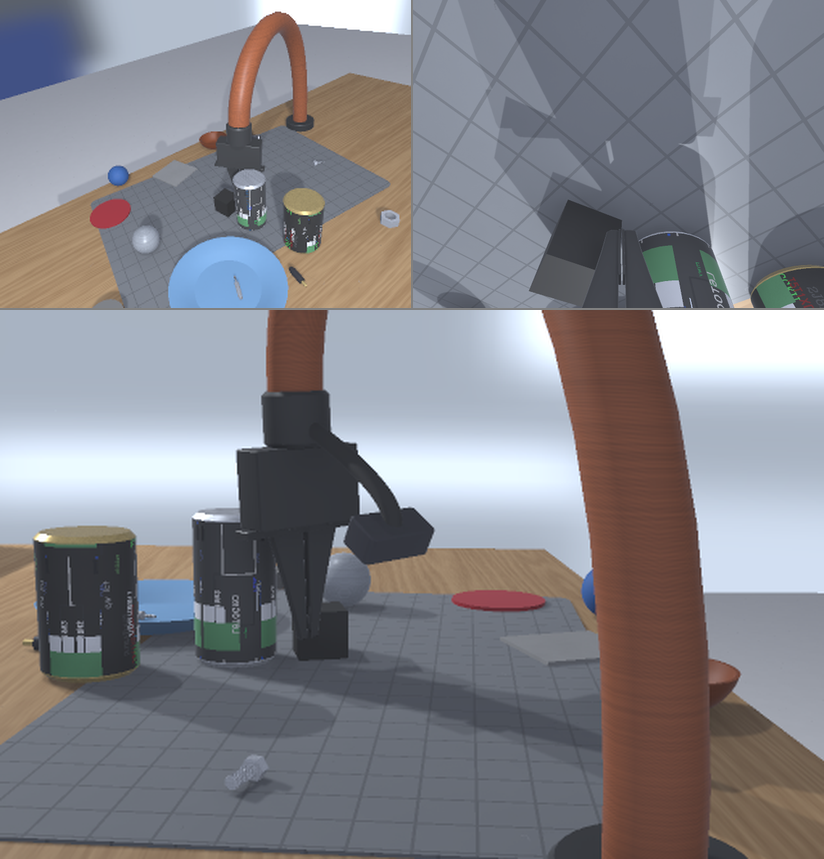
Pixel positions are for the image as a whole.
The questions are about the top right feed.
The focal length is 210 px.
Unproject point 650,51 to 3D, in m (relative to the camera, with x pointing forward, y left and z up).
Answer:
(0.094, -0.014, 0.046)

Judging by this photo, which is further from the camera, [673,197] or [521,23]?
[673,197]

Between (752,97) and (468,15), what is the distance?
135 millimetres

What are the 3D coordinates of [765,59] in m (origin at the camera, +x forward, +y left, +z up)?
(0.093, -0.065, 0.042)

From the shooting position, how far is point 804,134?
109 millimetres

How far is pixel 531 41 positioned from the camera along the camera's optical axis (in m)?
0.095

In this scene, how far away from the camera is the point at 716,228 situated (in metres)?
0.146

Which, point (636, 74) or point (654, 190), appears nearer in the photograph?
point (636, 74)

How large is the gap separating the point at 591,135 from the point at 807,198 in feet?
0.450

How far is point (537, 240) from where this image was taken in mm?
164

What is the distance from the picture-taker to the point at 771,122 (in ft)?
0.350

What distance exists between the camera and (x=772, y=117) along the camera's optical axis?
0.105 meters

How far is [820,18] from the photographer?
8.4 cm

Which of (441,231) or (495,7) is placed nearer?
(495,7)

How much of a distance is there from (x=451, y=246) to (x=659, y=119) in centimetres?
19.9

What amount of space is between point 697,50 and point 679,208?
9.4cm

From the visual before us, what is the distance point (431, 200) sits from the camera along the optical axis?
15.0cm
